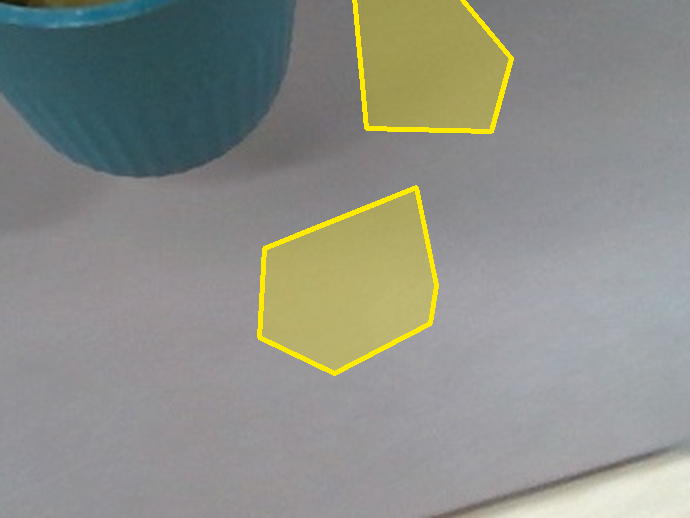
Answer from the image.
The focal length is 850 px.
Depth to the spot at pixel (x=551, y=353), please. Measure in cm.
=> I'd estimate 31.2 cm.
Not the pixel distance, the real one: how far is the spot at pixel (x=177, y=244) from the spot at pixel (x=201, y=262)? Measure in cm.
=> Close to 1.0 cm.
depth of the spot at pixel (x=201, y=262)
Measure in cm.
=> It's 28.5 cm away.
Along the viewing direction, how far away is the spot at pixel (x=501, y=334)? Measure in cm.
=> It's about 30.9 cm away.
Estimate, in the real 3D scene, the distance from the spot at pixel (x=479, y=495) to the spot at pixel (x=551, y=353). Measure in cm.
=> Looks like 5.6 cm.
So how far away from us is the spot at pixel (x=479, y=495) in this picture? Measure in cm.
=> Close to 29.7 cm.
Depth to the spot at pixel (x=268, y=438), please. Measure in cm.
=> Depth: 28.2 cm.
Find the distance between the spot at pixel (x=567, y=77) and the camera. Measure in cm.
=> Somewhere near 33.4 cm.
